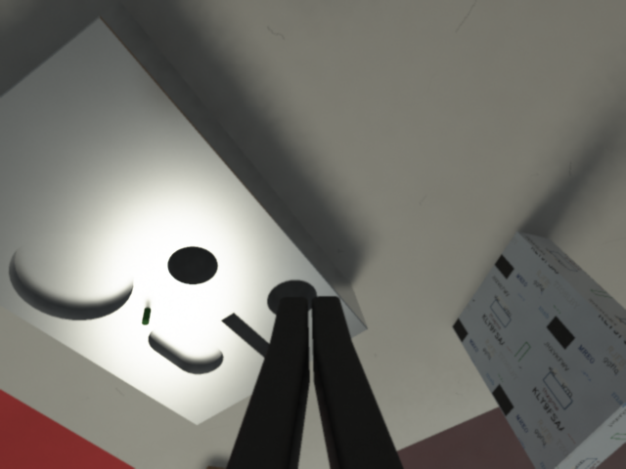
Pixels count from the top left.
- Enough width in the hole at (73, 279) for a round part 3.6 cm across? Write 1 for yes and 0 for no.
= 1
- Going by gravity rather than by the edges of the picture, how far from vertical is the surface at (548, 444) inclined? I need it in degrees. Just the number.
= 0
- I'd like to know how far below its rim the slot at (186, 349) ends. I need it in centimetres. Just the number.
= 0.7
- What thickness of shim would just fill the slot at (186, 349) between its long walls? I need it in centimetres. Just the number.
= 2.7
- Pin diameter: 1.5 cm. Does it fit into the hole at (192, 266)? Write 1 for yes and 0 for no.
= 1
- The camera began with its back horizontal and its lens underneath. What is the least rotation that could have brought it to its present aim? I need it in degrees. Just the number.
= 36
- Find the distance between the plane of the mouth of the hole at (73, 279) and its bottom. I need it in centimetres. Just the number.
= 0.7
